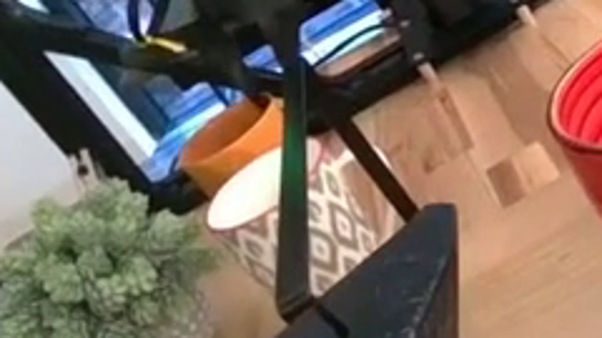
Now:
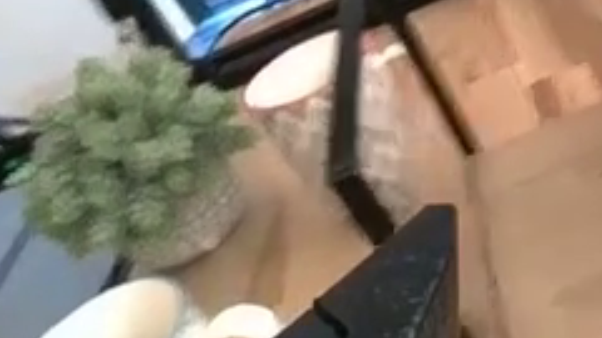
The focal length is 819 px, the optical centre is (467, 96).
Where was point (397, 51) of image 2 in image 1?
[348, 156]
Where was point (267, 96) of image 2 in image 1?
[228, 214]
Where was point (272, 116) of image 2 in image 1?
[233, 235]
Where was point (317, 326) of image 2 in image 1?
on the gripper
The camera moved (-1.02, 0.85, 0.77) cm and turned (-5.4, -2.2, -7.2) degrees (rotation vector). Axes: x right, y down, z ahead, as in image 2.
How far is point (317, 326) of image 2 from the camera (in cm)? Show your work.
In image 1: it moves with the camera, so can't triangulate
Estimated depth ~ 7.0 cm
